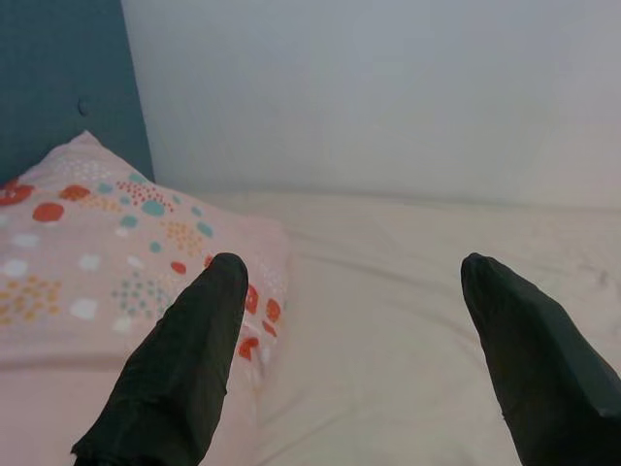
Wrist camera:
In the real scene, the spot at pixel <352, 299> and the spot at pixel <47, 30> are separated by 57.8 cm, point to point.
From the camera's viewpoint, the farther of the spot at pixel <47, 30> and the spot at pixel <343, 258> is the spot at pixel <343, 258>.
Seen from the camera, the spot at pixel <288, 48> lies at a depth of 79.1 cm.
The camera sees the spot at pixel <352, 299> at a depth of 63.8 cm.
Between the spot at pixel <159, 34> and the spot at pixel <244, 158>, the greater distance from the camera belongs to the spot at pixel <244, 158>.
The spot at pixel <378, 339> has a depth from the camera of 56.8 cm.
